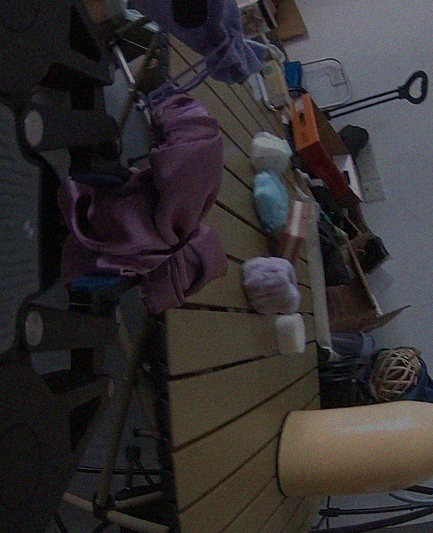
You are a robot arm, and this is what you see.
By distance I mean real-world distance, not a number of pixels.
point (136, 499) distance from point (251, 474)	19 cm
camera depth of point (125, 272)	12 cm
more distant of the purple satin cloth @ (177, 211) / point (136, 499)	point (136, 499)
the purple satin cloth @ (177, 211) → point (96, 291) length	4 cm
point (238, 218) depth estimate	44 cm
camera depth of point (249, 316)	41 cm
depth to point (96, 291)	10 cm
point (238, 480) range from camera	31 cm
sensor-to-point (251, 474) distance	34 cm
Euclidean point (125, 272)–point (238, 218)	33 cm
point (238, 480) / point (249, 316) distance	19 cm
